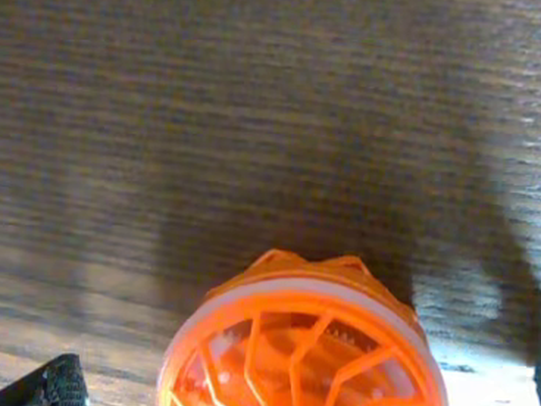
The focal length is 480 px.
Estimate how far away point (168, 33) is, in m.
0.092
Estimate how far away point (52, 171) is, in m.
0.101
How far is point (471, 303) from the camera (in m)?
0.099
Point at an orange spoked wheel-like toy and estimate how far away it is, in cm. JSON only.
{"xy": [302, 384], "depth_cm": 7.8}
